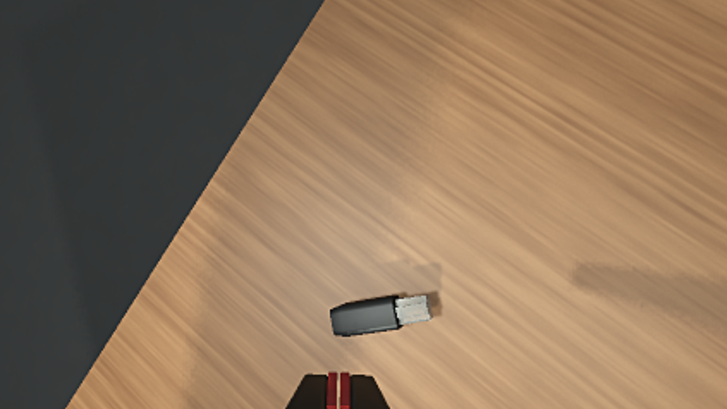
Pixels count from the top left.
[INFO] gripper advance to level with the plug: 126 millimetres
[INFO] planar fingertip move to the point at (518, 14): 81 millimetres right and 104 millimetres up
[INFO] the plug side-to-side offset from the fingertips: 17 millimetres right
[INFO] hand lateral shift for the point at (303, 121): 20 millimetres left
